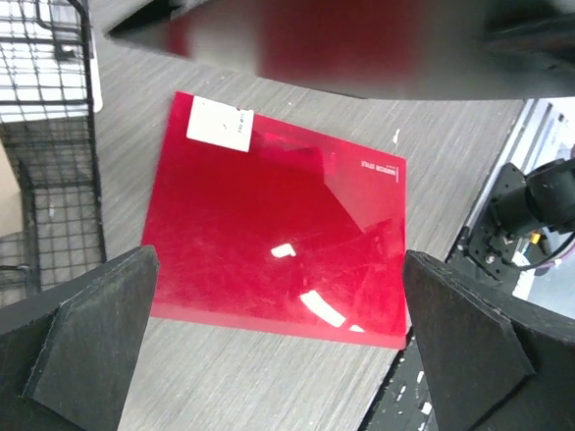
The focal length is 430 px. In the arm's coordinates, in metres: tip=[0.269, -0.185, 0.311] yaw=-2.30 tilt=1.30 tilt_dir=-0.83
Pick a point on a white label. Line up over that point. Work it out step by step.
White label: pixel (220, 124)
Spot straight below the gripper: (175, 340)
Error right in the picture ≈ 0.026 m
Error up in the picture ≈ 0.240 m
Picture right, in the arm's axes = (cos(yaw), sin(yaw)) = (cos(-2.30), sin(-2.30)) = (-0.666, -0.746)
Picture up, in the arm's axes = (-sin(yaw), cos(yaw)) = (0.746, -0.666)
Move = error right * picture right + error up * picture up = 0.026 * (-0.666, -0.746) + 0.240 * (0.746, -0.666) = (0.162, -0.179) m
Target = tip + move = (0.269, -0.185) + (0.162, -0.179) = (0.431, -0.364) m
Length of the move = sqrt(0.162^2 + (-0.179)^2) = 0.241 m
Already lined up (within 0.02 m)? 0.241 >= 0.02, so no
